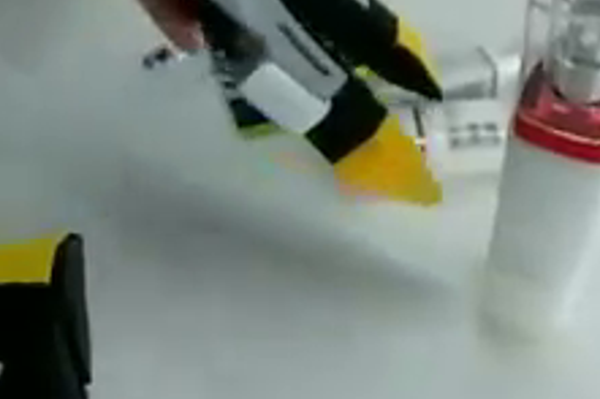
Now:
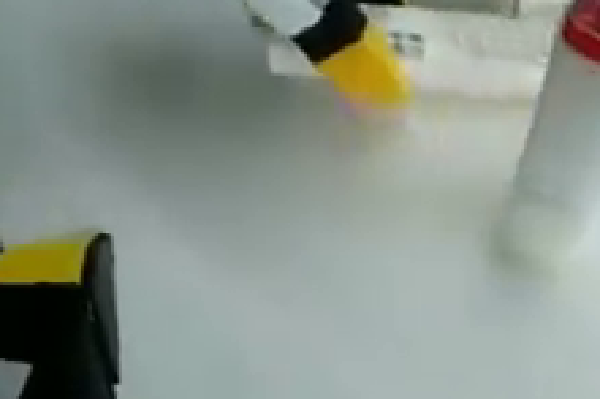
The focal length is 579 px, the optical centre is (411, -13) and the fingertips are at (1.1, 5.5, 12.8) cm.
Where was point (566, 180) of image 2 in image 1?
[537, 255]
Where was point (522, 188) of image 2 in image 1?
[497, 265]
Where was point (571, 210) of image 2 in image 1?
[547, 282]
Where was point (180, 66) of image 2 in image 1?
[170, 165]
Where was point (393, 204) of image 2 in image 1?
[380, 286]
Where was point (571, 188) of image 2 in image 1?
[543, 262]
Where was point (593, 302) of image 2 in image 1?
[577, 366]
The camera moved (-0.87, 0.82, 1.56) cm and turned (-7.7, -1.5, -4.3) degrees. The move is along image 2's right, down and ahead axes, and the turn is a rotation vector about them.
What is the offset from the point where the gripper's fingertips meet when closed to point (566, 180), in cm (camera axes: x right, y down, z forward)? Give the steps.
Same point in image 1: (537, 255)
Lens distortion: noticeable, but triangulation still works here
Without the rotation = (537, 255) rotated by (7.7, 1.5, 4.3) degrees = (529, 175)
Disparity in x = 529 - 566 = -37 px
Pixels from centre = 529 - 411 = 118 px
Depth = (focal length * move right - pixels from centre * move ahead) / disparity = (579 * (-0.87) - 118 * 1.56) / (-37) = (-503.73 - 184.08) / (-37) = -687.81 / (-37) = 18.6 cm
Right of the camera ~ 5.3 cm
Down from the camera ~ 6.7 cm
Offset = (right, down, depth) - fingertips = (5.3, 6.7, 18.6) - (1.1, 5.5, 12.8) = (4.2, 1.2, 5.8) cm
Is that point where the fingertips would close? no
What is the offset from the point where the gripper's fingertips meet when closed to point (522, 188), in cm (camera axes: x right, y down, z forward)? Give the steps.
Same point in image 1: (497, 265)
Lens distortion: noticeable, but triangulation still works here
Without the rotation = (497, 265) rotated by (7.7, 1.5, 4.3) degrees = (490, 181)
Disparity in x = 490 - 522 = -32 px
Pixels from centre = 490 - 411 = 79 px
Depth = (focal length * move right - pixels from centre * move ahead) / disparity = (579 * (-0.87) - 79 * 1.56) / (-32) = (-503.73 - 123.24) / (-32) = -626.97 / (-32) = 19.6 cm
Right of the camera ~ 4.0 cm
Down from the camera ~ 7.2 cm
Offset = (right, down, depth) - fingertips = (4.0, 7.2, 19.6) - (1.1, 5.5, 12.8) = (2.9, 1.7, 6.8) cm
Is that point where the fingertips would close? no
